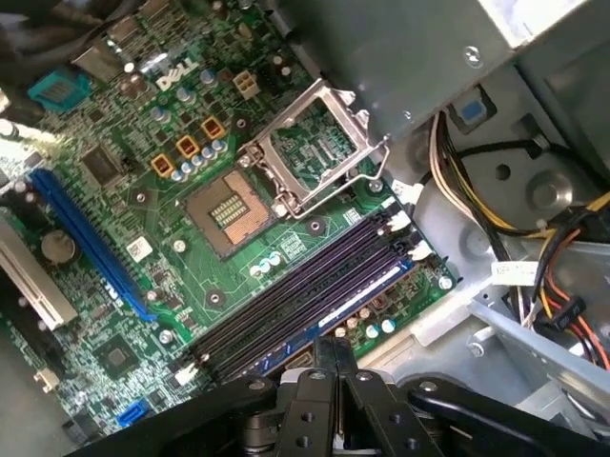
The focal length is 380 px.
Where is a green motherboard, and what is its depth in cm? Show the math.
Pixel: (193, 228)
Edges: (63, 112), (252, 297)
Size in the image = √((252 - 63)² + (297 - 112)²) = 264 px
Real size ≈ 15.8 cm
Depth = focal length · real size / size in the image = 380 · 15.8 / 264 = 22.7 cm
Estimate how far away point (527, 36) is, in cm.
8.1
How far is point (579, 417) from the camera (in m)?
0.188
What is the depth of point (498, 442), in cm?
8.9
